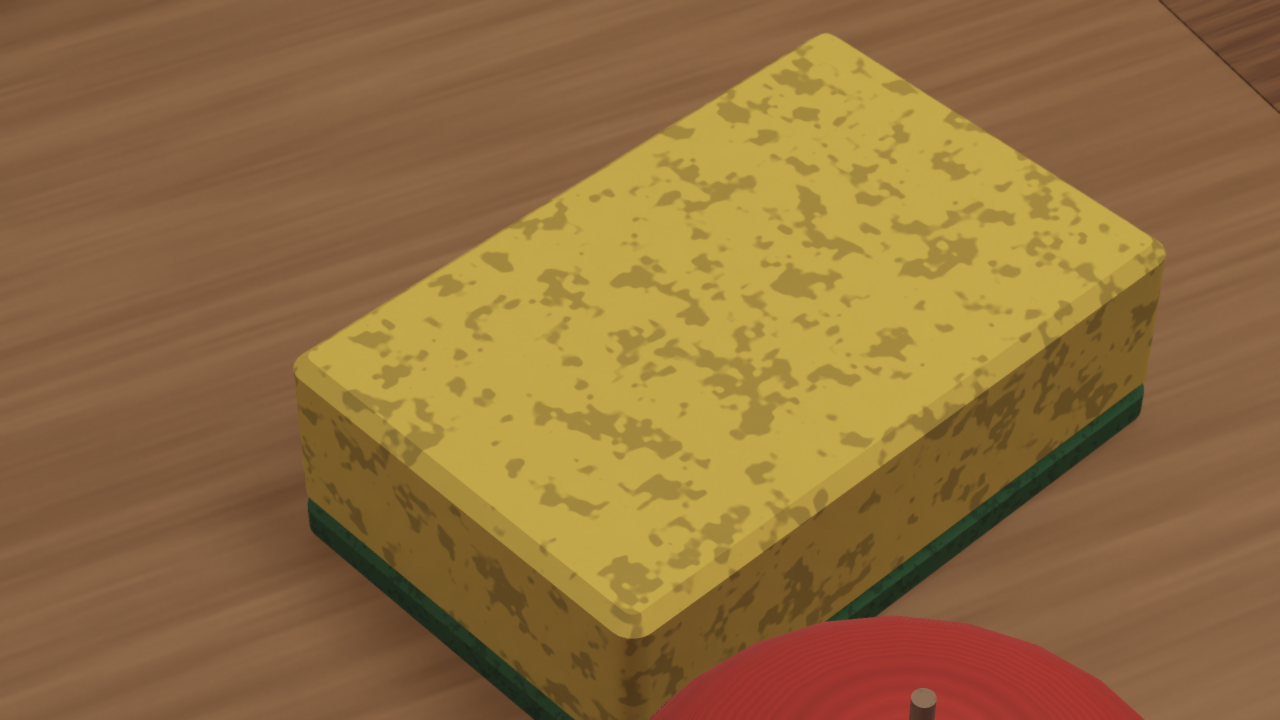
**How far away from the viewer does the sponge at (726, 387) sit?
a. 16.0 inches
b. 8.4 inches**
a. 16.0 inches

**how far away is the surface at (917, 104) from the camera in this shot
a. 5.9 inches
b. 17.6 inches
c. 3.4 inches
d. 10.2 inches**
b. 17.6 inches

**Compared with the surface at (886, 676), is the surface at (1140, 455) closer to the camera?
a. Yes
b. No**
b. No

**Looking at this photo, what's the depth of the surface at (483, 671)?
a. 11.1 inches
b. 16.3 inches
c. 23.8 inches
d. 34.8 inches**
b. 16.3 inches

